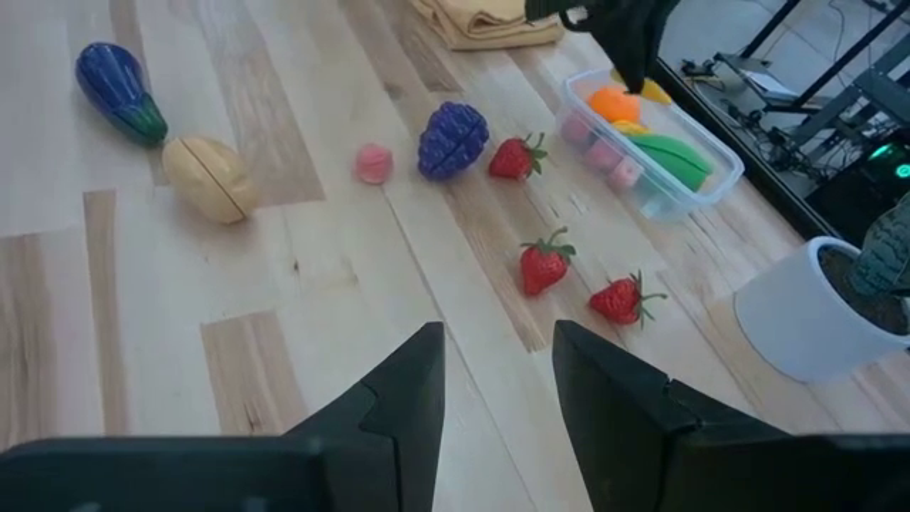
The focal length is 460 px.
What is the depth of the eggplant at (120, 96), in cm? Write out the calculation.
Real size ≈ 3.1 cm
Edge pixels: (101, 111), (142, 80)
Apparent size = sqrt((142 - 101)^2 + (111 - 80)^2) = 51 px
Depth = focal length * real size / apparent size = 460 * 3.1 / 51 = 28.0 cm
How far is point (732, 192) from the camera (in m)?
0.513
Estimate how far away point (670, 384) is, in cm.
7.2
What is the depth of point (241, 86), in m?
0.355
